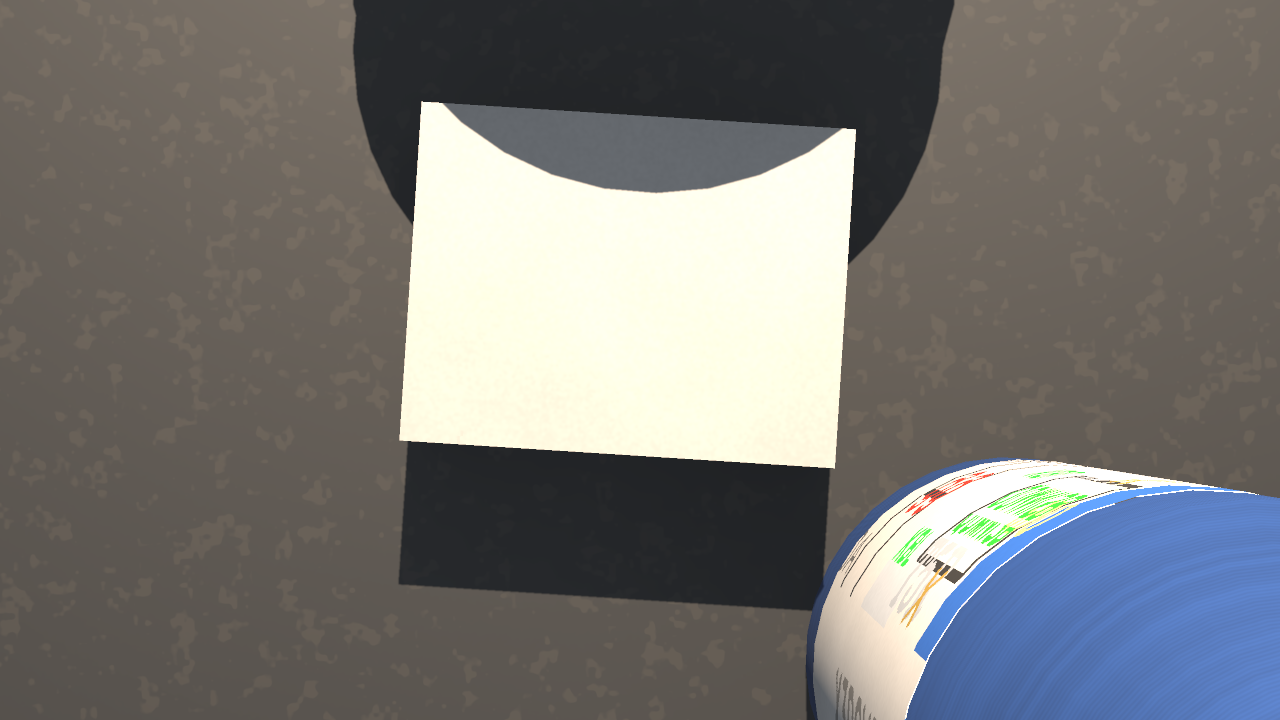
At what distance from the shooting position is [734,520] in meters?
0.329

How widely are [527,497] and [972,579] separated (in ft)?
0.393

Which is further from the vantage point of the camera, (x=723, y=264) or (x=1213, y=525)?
(x=723, y=264)

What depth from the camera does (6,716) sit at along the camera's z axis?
32.8 cm

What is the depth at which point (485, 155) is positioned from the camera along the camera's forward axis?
302 millimetres

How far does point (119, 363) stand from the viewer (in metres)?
0.329

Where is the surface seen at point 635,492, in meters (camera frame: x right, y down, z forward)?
(-0.001, 0.020, 0.329)

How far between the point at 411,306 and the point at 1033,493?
0.095 m

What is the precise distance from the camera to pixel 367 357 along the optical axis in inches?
12.97

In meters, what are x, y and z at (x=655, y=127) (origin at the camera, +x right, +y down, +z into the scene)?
(0.002, -0.032, 0.302)

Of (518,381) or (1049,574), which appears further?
(518,381)

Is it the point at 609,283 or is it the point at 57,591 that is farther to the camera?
the point at 57,591

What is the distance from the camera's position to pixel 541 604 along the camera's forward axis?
0.329 metres

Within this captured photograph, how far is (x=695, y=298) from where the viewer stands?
0.301 metres

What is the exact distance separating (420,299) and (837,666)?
0.076m

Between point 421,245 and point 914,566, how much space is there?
87 millimetres

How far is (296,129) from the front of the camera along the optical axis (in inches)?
12.99

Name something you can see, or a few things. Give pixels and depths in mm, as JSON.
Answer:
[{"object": "block", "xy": [627, 285], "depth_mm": 301}]
